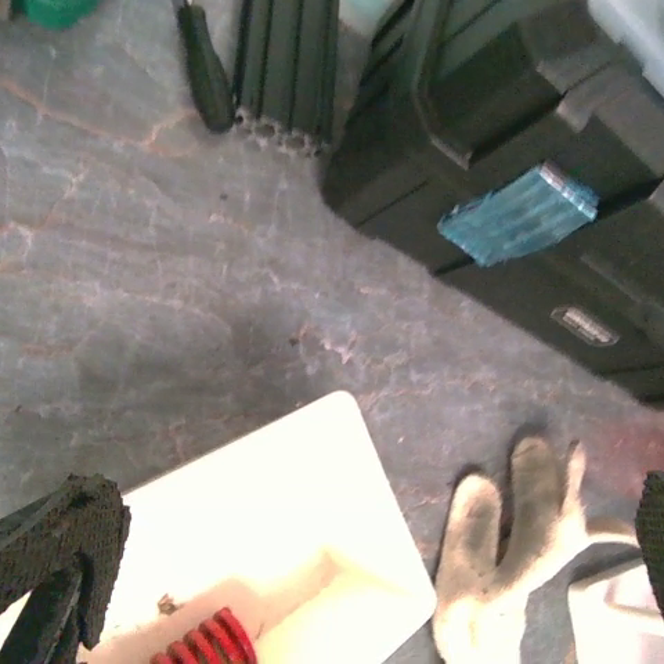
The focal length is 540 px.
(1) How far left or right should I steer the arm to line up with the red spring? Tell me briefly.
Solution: 3 inches to the left to line up with the red spring.
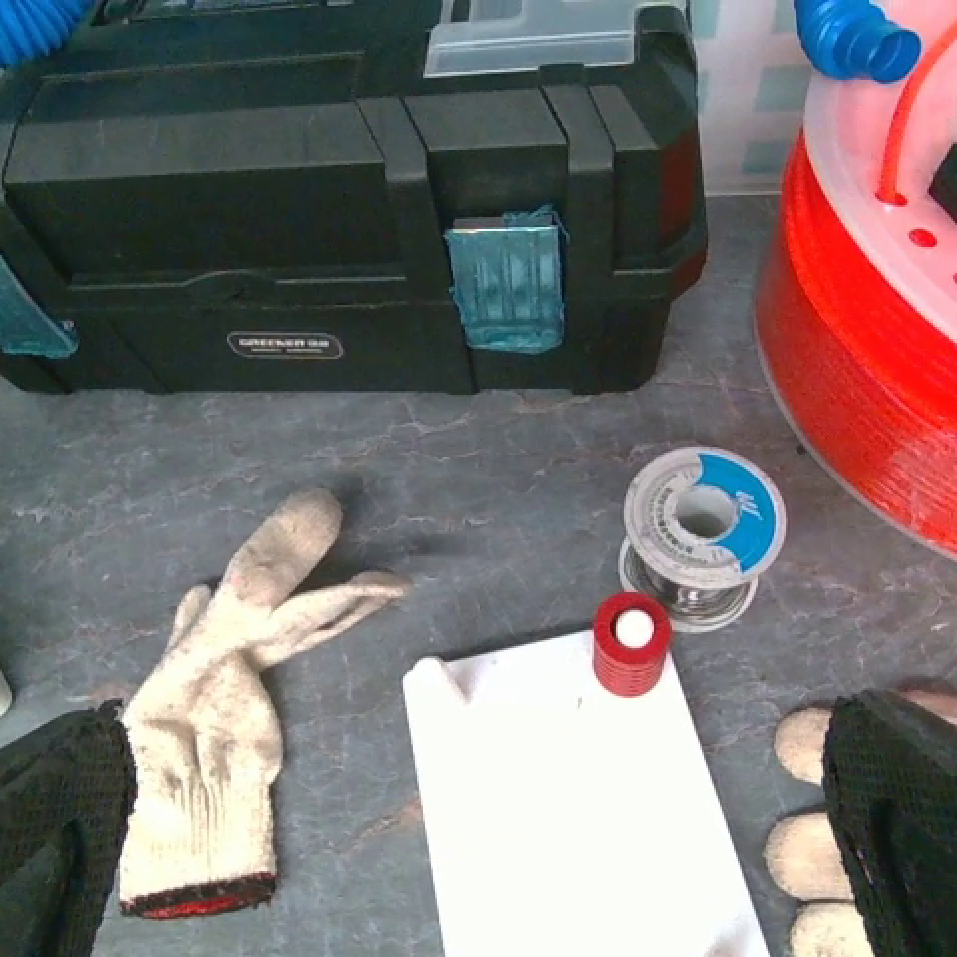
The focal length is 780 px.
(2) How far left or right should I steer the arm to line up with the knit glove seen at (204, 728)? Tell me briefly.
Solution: 4 inches to the left to line up with the knit glove seen at (204, 728).
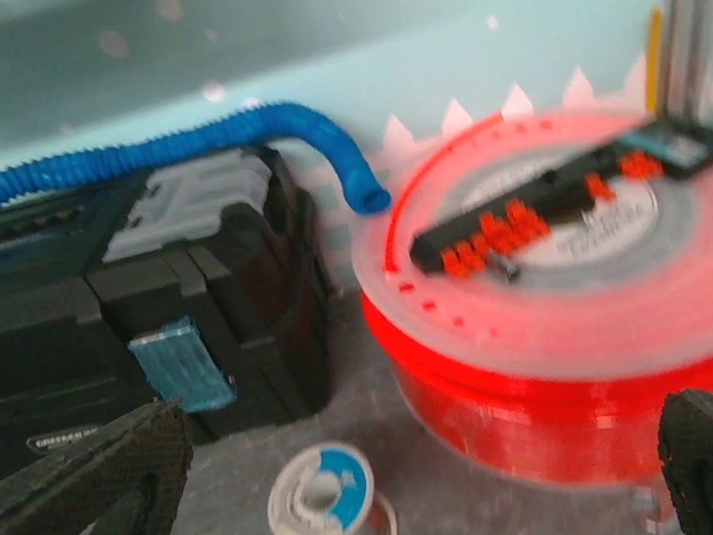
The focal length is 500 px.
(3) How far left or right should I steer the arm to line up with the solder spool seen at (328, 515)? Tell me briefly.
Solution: 2 inches to the left to line up with the solder spool seen at (328, 515).
